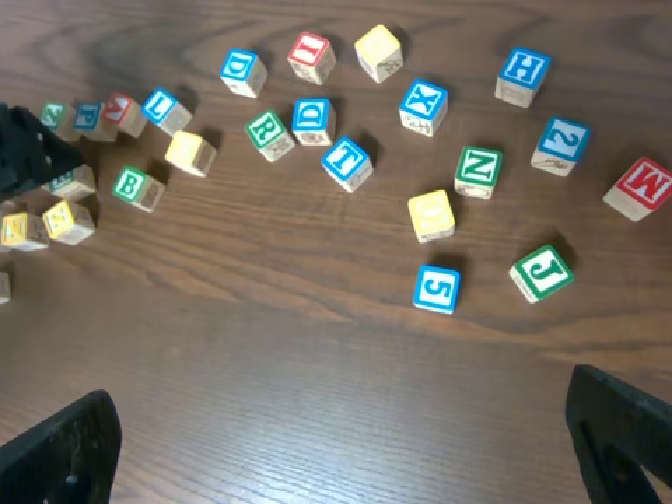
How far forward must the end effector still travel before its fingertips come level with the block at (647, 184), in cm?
23.8 cm
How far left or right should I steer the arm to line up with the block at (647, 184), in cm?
22.4 cm right
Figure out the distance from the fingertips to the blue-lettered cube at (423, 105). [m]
0.323 m
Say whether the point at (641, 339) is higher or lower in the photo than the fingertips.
higher
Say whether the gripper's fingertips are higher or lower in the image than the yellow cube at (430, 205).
lower
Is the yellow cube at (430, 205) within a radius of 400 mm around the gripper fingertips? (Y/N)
Y
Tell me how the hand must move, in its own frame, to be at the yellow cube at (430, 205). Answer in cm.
7.8 cm right, 4.3 cm down, 26.2 cm forward
